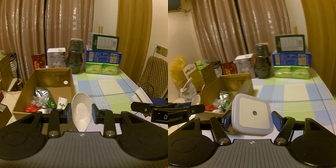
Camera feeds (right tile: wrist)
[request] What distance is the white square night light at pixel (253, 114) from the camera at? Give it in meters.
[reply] About 0.119 meters.
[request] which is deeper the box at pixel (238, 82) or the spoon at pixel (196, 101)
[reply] The box.
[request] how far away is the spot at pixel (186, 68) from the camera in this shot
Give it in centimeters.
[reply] About 134.8 centimeters.
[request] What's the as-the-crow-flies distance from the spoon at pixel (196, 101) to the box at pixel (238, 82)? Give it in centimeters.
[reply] About 42.3 centimeters.
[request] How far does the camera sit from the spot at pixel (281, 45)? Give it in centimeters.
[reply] About 59.7 centimeters.
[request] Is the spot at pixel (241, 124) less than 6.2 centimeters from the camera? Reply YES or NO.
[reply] NO.
